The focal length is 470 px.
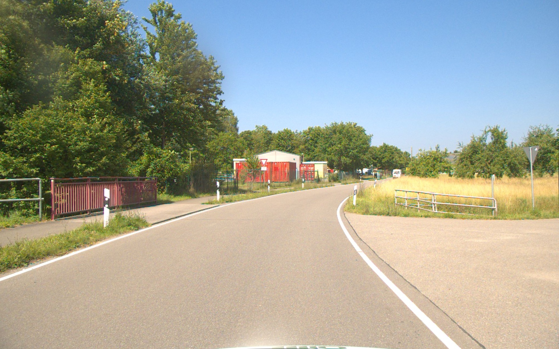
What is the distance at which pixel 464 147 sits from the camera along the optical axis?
6774 cm

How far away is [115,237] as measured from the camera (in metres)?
11.0

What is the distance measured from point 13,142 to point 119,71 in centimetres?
1126

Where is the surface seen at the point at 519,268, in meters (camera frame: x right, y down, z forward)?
(3.95, 1.54, 7.88)

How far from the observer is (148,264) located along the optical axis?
309 inches

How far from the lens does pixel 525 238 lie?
11.7 metres

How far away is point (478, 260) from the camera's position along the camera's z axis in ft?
28.4

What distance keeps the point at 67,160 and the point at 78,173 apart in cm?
397

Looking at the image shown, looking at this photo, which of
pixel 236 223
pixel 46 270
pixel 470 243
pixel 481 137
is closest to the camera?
pixel 46 270

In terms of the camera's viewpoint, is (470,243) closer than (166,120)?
Yes

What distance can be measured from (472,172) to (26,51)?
57935mm

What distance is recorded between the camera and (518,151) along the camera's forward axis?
62202 mm

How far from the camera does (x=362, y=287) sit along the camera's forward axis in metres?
6.40

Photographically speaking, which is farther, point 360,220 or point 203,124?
point 203,124

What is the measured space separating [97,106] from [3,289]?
46.5ft

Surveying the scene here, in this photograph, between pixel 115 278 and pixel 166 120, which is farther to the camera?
pixel 166 120

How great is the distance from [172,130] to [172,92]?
2.92 metres

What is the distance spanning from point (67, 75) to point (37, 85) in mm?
1152

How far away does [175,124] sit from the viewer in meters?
34.0

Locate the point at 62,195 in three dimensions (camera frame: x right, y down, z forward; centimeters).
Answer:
(-675, 67, 1428)

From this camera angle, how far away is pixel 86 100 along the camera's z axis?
18886 millimetres

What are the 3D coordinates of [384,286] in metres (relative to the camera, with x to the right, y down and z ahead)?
(1.40, 1.52, 6.57)

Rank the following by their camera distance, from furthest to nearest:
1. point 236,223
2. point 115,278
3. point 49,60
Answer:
point 49,60 > point 236,223 > point 115,278
